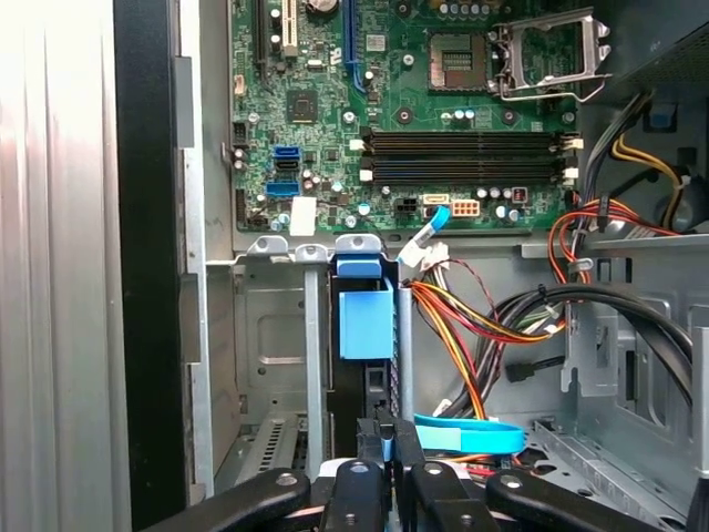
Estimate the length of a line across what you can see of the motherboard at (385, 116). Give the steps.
Real size ≈ 24.2 cm
Endpoints: (233, 116), (575, 116)
Size in pixels = 575 − 233 = 342 px
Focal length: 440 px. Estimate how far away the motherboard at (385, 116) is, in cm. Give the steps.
Depth = focal length × real size / size in pixels = 440 × 24.2 / 342 = 31.1 cm
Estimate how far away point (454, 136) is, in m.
0.305
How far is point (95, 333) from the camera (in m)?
0.320
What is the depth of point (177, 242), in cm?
15.1
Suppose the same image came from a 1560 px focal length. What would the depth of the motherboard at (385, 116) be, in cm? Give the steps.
Depth = focal length × real size / size in pixels = 1560 × 24.2 / 342 = 110.4 cm
